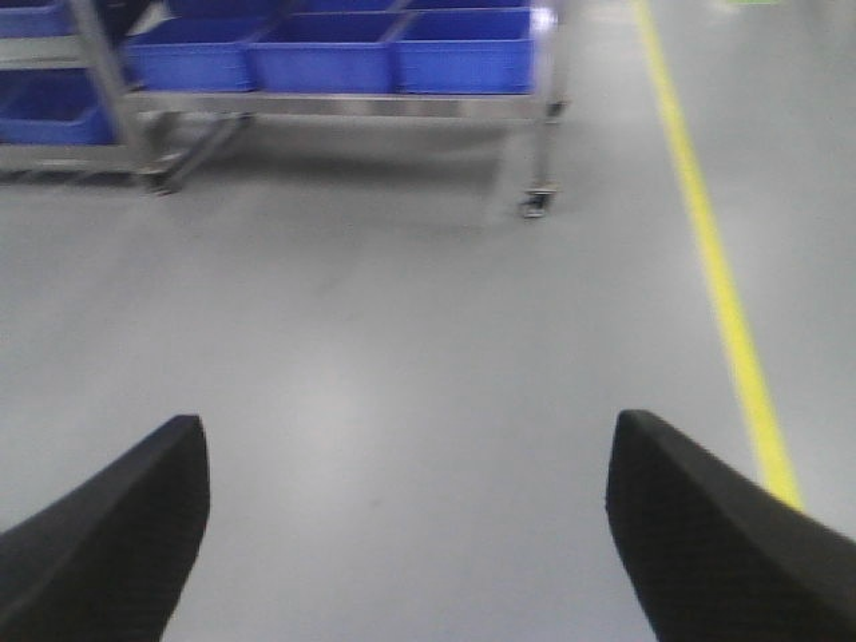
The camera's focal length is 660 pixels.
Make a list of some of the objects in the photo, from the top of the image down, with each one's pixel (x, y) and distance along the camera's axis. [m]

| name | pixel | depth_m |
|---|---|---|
| blue plastic bin | [482, 51] | 1.944 |
| blue plastic bin | [306, 52] | 2.069 |
| blue plastic bin | [178, 54] | 2.158 |
| blue plastic bin | [52, 107] | 2.570 |
| metal rack cart | [141, 118] | 2.354 |

